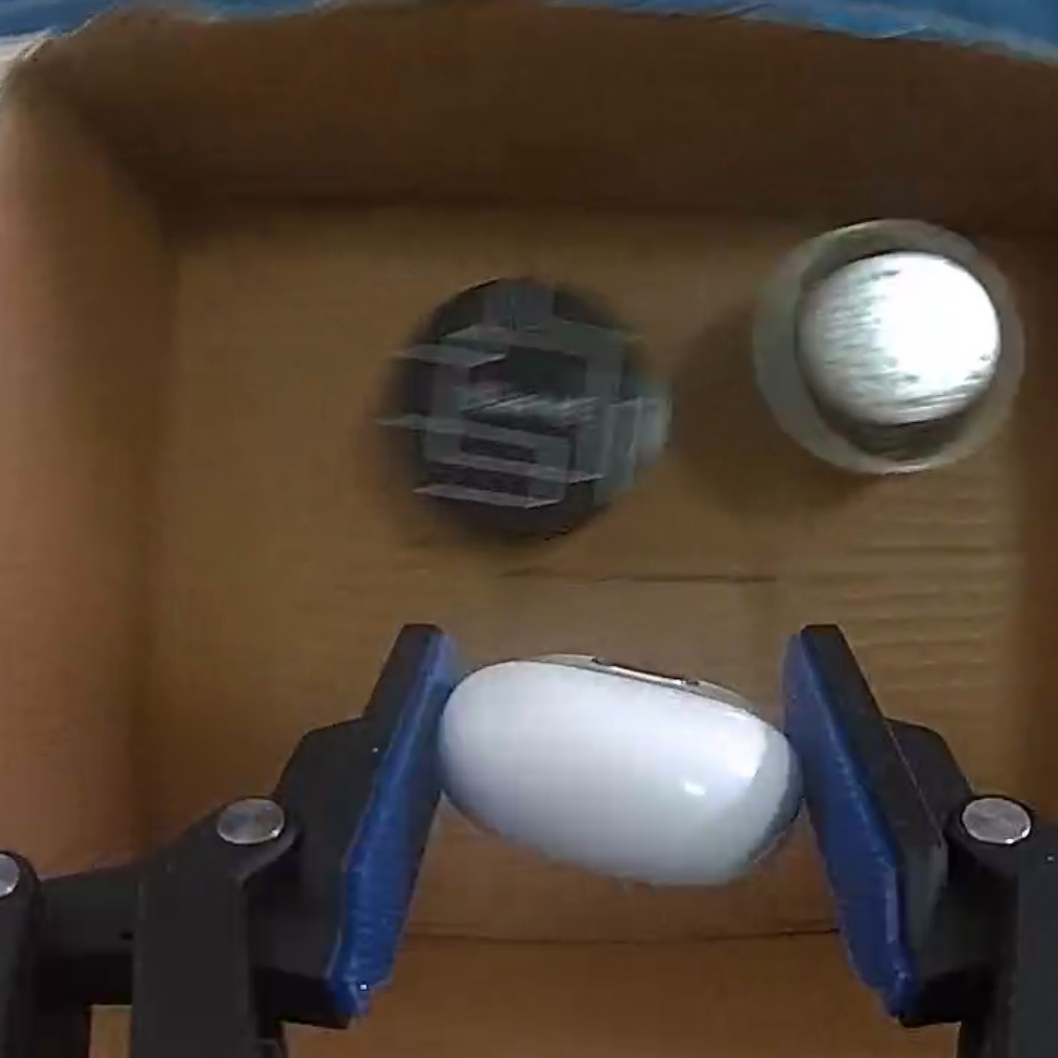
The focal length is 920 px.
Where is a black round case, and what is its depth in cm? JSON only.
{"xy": [529, 409], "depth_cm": 25.1}
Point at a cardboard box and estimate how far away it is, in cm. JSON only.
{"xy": [45, 438], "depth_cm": 20.7}
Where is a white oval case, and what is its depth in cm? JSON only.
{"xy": [619, 789], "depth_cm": 10.0}
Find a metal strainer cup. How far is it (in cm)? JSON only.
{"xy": [894, 341], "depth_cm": 22.9}
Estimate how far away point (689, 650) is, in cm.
27.3
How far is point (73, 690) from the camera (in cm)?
21.5
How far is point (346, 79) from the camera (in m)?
0.209
